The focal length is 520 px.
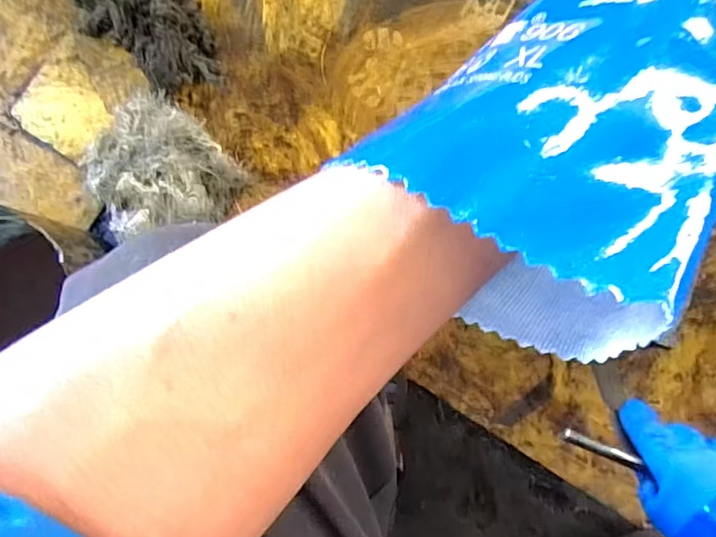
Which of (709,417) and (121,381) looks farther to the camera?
(709,417)

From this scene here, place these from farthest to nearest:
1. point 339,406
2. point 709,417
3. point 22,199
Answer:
1. point 22,199
2. point 709,417
3. point 339,406

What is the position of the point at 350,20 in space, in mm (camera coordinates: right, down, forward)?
(-7, -331, 735)

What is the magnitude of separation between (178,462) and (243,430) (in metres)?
0.02

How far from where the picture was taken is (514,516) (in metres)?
0.65

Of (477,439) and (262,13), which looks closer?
(477,439)

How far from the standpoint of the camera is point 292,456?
0.490ft

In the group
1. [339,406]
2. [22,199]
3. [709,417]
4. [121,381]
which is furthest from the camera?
[22,199]

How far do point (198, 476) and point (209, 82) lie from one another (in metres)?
0.68

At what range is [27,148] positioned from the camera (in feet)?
2.42

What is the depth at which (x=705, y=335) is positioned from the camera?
0.66m

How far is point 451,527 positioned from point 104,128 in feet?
2.24

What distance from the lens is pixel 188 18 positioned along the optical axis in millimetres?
700

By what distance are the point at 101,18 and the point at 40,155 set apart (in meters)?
0.20

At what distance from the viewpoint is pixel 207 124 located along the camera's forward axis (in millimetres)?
716

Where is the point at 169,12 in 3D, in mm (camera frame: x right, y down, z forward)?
(-225, -306, 672)

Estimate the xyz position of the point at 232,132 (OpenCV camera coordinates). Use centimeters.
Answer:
(-16.4, -17.7, 71.7)

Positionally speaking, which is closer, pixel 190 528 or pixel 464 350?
pixel 190 528

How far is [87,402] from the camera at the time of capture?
12.9 cm

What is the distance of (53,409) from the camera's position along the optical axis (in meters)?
0.13

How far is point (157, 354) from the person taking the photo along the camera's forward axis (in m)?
0.13

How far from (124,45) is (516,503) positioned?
783 millimetres

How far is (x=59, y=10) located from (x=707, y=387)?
39.45 inches
